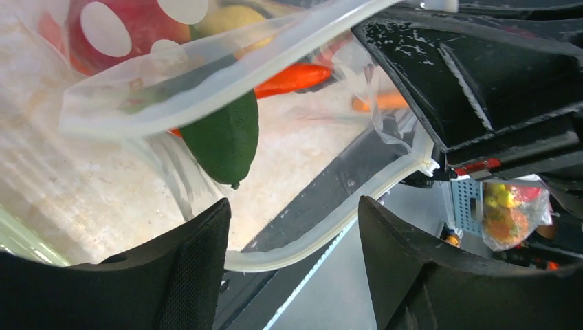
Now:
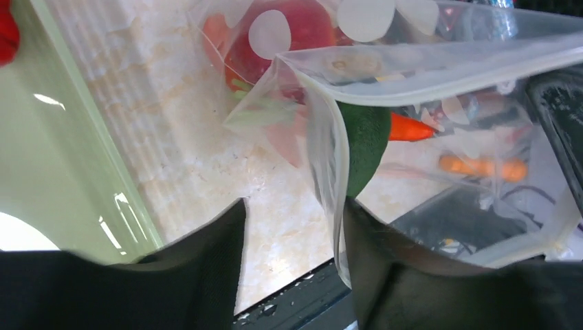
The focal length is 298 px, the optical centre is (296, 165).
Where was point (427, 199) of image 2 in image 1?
[350, 142]
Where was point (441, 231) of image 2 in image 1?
[370, 167]
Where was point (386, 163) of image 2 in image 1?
[298, 115]
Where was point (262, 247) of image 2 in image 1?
hidden
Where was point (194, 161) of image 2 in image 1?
[90, 165]
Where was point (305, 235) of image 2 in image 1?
[237, 207]
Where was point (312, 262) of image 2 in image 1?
[253, 230]
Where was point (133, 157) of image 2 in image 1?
[11, 179]
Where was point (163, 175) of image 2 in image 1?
[57, 189]
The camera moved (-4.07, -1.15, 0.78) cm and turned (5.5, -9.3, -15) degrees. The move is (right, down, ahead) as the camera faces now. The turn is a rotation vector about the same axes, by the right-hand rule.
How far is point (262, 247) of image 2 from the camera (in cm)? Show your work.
In image 1: hidden, so can't triangulate
Depth by eye ≈ 34.0 cm
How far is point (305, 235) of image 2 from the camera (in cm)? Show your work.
In image 1: (237, 207)
Lens distortion: small
Without the rotation = (237, 207) rotated by (-5.5, 9.3, 15) degrees = (273, 225)
Shift in x = 273 - 305 = -32 px
Pixels from centre = 273 - 296 = -23 px
Depth = (focal length · move right - pixels from centre · move ahead) / shift = (298 · (-4.07) - (-23) · 0.78) / (-32) = (-1212.86 - (-17.94)) / (-32) = -1194.92 / (-32) = 37.3 cm
